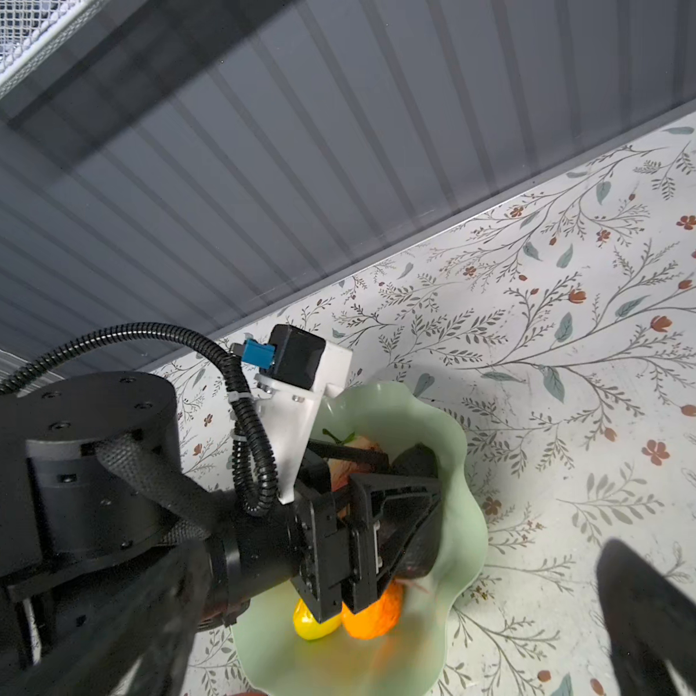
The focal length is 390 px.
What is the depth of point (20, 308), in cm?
63.0
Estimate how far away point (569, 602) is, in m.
0.265
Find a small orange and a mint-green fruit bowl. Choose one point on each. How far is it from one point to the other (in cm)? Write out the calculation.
Small orange: pixel (368, 624), depth ≈ 27.6 cm
Mint-green fruit bowl: pixel (337, 665), depth ≈ 27.5 cm
Offset in the image plane ≈ 3.4 cm
Depth offset = 27.6 - 27.5 = 0.1 cm
Distance = √(offset in the image plane² + depth offset²) = √(3.4² + 0.1²) = 3.4 cm
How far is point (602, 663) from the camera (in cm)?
24.2
